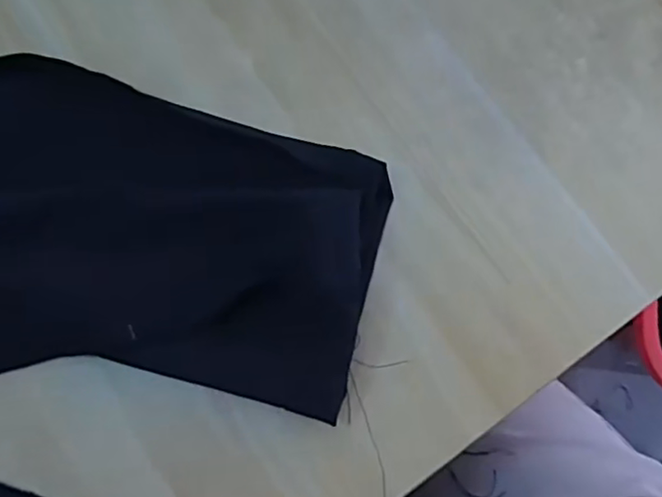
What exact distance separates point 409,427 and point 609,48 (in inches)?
8.44

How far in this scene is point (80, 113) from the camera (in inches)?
12.74

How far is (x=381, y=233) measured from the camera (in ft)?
1.003

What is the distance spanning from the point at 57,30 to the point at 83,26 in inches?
0.55

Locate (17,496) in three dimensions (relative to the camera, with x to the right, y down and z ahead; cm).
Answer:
(-13.9, 11.0, 32.2)

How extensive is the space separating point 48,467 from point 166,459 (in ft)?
0.179

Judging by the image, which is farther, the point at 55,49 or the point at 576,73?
the point at 55,49

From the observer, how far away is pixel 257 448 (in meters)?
0.305

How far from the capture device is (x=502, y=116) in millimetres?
305

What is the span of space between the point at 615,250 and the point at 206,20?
0.245 meters

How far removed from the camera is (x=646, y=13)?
29.7 cm

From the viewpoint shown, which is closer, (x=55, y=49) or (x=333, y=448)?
(x=333, y=448)

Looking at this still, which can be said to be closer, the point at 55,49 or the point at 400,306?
the point at 400,306

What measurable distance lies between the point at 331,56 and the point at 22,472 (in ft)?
0.800

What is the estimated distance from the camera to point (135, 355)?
0.307m

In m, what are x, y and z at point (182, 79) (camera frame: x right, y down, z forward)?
(-0.075, -0.089, 0.328)

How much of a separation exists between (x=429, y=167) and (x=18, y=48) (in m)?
0.230

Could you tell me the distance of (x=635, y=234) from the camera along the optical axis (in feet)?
0.947

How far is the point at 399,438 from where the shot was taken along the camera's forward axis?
0.293 metres

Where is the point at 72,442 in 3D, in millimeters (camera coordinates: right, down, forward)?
(-115, 86, 318)

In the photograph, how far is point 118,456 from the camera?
0.312 metres
